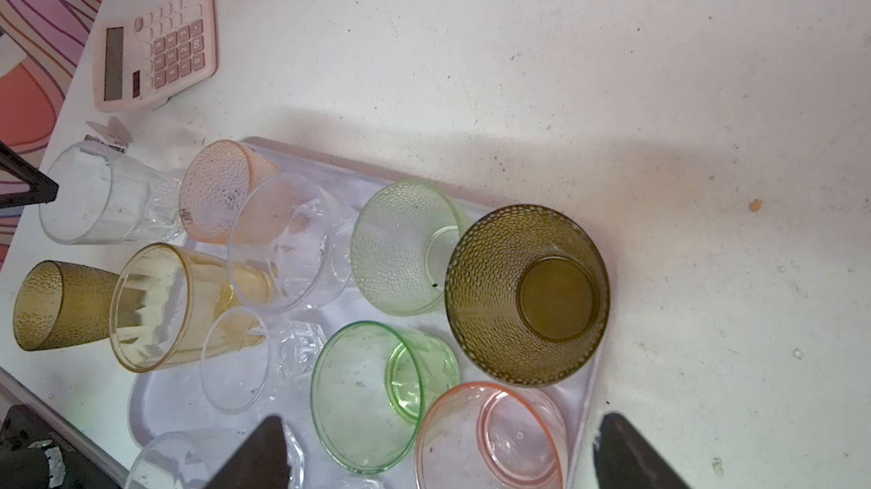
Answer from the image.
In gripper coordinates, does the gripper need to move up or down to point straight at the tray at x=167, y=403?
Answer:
down
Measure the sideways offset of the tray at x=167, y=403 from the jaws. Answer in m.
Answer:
left 0.239
